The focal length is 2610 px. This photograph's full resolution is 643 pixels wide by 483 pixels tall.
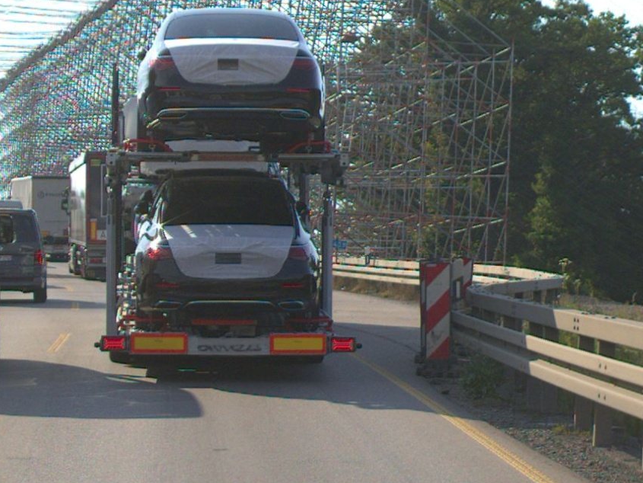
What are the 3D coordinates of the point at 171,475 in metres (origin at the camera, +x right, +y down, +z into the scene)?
(-0.94, 1.45, 16.29)

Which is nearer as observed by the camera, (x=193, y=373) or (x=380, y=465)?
(x=380, y=465)

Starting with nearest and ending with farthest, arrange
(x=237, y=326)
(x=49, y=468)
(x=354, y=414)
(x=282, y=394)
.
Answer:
1. (x=49, y=468)
2. (x=354, y=414)
3. (x=282, y=394)
4. (x=237, y=326)

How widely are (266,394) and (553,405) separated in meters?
3.39

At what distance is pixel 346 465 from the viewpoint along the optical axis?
55.6 ft

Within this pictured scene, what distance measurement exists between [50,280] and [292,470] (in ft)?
123

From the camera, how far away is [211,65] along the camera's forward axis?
82.8 feet

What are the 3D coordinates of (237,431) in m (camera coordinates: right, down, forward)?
(-0.64, 1.43, 19.76)

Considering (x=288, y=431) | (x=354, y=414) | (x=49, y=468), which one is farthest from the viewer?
(x=354, y=414)

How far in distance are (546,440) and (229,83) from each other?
7.03 m

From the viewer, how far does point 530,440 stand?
19085 mm

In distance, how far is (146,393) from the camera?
967 inches

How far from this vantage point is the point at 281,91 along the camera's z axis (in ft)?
82.6

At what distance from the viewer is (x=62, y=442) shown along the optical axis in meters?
18.7

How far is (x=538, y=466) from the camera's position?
1696cm

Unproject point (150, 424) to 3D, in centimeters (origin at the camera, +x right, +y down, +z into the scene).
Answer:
(-135, 143, 2053)

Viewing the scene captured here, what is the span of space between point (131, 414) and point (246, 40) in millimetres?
5185

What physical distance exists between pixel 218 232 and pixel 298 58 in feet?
6.16

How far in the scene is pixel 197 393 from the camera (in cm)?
2470

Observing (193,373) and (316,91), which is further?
(193,373)

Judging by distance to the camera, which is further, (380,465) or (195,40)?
(195,40)

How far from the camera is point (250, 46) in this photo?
82.9 ft

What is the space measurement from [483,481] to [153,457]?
2.62m
